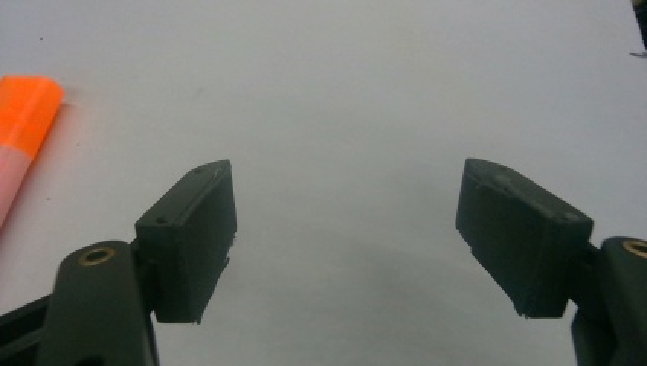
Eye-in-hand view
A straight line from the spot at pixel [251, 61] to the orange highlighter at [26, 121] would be 10.7 centimeters long.
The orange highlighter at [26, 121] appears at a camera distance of 14.5 centimeters.
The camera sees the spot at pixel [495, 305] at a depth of 12.5 centimeters.
